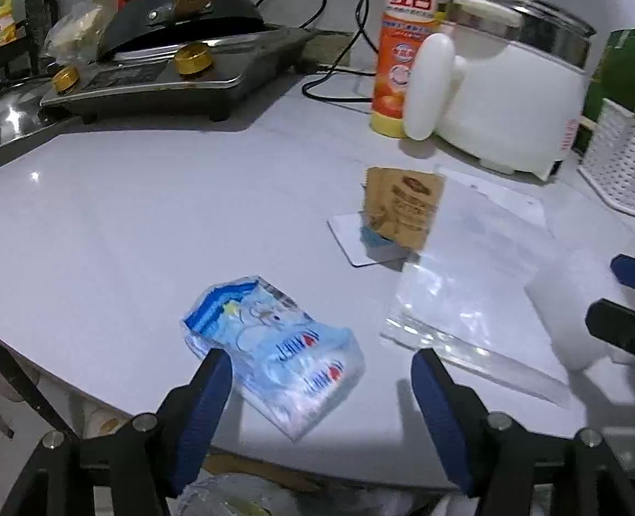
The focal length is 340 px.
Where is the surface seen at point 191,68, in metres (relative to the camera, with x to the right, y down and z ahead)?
(-0.125, -0.188, 0.280)

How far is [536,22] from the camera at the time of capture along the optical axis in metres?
0.19

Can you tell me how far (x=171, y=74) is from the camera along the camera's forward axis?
0.968ft

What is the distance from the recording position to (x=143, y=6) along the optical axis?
35.6 centimetres

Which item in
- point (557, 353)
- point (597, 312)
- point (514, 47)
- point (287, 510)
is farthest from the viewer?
point (287, 510)

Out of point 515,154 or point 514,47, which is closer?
point 514,47

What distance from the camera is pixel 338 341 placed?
0.462 feet

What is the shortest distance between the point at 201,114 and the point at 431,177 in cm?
29.2

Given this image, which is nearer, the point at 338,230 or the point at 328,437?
the point at 328,437

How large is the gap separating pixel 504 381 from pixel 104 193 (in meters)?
0.32

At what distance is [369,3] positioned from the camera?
1.707 ft

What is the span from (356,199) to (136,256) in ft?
0.53

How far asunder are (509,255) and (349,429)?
5.31 inches

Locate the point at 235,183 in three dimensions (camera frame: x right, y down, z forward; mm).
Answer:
(-65, -60, 260)

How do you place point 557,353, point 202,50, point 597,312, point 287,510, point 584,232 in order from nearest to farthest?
point 597,312, point 557,353, point 584,232, point 202,50, point 287,510

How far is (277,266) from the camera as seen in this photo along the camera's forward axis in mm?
195

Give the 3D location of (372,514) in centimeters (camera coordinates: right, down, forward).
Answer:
(9.5, 44.4, 45.5)

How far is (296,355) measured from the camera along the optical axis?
0.14 metres

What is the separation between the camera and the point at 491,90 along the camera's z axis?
24.6 cm

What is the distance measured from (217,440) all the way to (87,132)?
443mm

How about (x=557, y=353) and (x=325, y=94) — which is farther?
(x=325, y=94)

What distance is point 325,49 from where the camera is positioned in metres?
0.59

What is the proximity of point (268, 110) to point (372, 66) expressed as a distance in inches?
13.34
